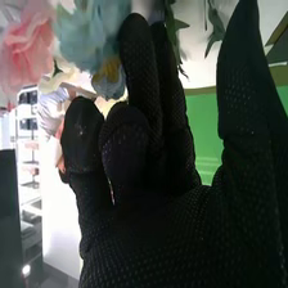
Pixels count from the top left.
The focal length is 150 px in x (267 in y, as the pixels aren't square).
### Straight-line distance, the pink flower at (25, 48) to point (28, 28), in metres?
0.009 metres

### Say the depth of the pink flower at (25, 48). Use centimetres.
10.1 centimetres

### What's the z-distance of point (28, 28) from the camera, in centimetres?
9.8 centimetres

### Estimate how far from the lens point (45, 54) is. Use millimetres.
112 millimetres

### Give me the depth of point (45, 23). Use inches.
4.2 inches

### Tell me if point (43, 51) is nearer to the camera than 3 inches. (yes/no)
no

